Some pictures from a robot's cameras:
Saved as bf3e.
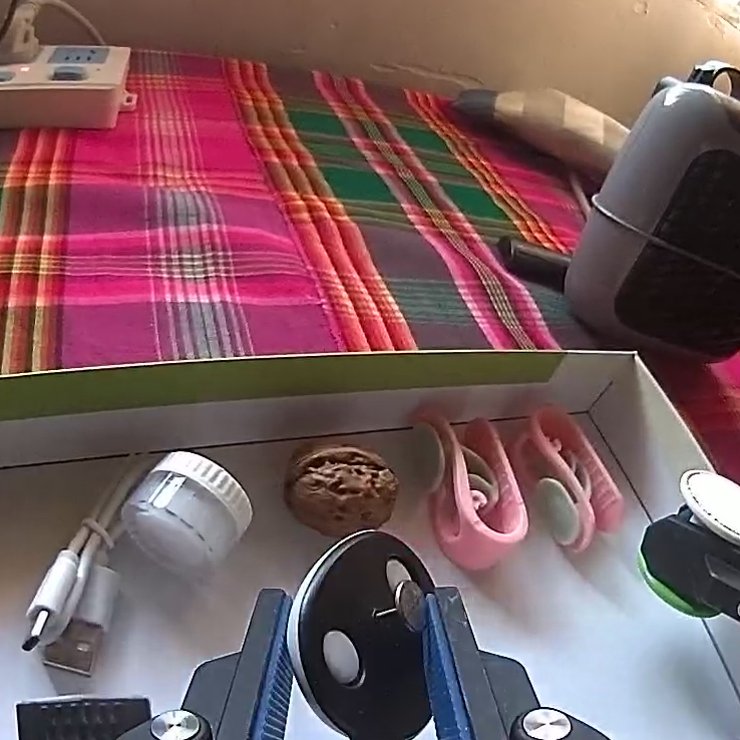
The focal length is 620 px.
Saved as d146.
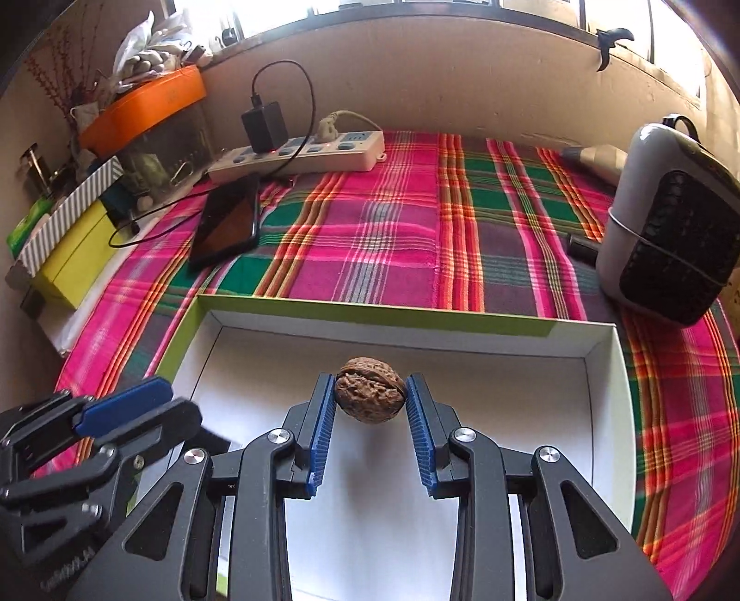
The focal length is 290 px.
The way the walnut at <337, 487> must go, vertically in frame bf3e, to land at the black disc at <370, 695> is down.
